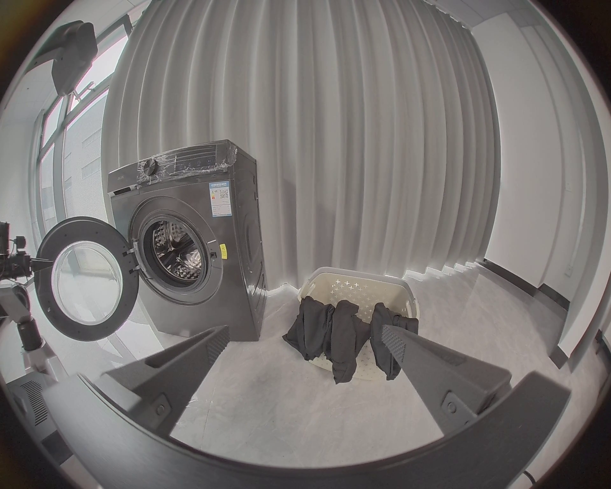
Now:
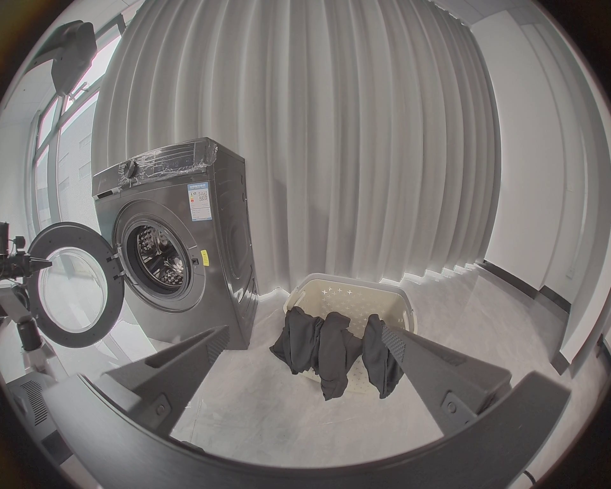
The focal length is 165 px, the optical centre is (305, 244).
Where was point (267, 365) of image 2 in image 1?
[278, 355]
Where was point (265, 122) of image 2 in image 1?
[275, 125]
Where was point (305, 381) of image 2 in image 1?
[315, 369]
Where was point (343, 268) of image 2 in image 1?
[348, 265]
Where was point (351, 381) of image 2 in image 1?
[359, 367]
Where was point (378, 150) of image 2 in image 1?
[382, 153]
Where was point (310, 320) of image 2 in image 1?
[323, 307]
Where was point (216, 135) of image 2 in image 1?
[230, 137]
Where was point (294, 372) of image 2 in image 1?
[307, 358]
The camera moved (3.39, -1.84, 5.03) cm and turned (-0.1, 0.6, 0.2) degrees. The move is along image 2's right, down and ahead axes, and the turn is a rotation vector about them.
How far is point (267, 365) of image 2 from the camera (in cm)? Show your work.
Match in image 1: (278, 355)
Lens distortion: too large to triangulate
Estimated depth ≈ 58.8 cm
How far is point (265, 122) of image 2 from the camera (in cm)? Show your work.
Match in image 1: (275, 125)
Lens distortion: too large to triangulate
Estimated depth ≈ 74.3 cm
